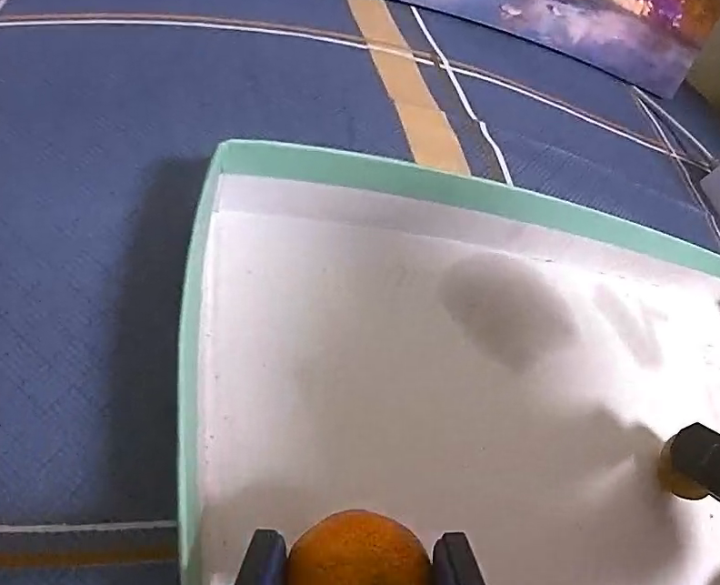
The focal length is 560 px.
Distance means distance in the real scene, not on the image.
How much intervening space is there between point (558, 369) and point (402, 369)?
6.5 cm

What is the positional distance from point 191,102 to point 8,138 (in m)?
0.07

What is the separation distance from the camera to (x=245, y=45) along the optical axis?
0.793ft

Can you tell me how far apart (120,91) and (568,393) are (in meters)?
0.21

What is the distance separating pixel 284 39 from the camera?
0.833ft

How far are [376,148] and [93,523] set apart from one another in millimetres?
169

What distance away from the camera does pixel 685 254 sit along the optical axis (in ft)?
0.77

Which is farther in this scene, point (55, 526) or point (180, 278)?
point (180, 278)

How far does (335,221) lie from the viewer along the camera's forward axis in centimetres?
19.2

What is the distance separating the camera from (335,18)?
0.28 metres

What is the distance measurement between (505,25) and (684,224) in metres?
0.18

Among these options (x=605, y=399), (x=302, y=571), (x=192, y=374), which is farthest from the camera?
(x=605, y=399)

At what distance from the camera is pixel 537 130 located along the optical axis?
286 millimetres

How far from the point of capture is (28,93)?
186 millimetres

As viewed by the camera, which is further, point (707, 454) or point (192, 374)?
point (707, 454)

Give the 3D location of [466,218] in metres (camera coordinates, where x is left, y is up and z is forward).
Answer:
(-0.039, 0.028, 0.203)

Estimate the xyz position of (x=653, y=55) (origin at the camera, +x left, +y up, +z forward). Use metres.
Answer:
(-0.234, 0.204, 0.382)

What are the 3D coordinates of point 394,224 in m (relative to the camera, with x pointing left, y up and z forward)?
(-0.012, 0.025, 0.199)

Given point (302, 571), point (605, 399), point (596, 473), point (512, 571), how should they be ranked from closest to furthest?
1. point (302, 571)
2. point (512, 571)
3. point (596, 473)
4. point (605, 399)

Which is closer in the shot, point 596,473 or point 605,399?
point 596,473

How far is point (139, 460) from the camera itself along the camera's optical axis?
13.2 cm

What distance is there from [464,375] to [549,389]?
0.04 meters

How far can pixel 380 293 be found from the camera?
185mm
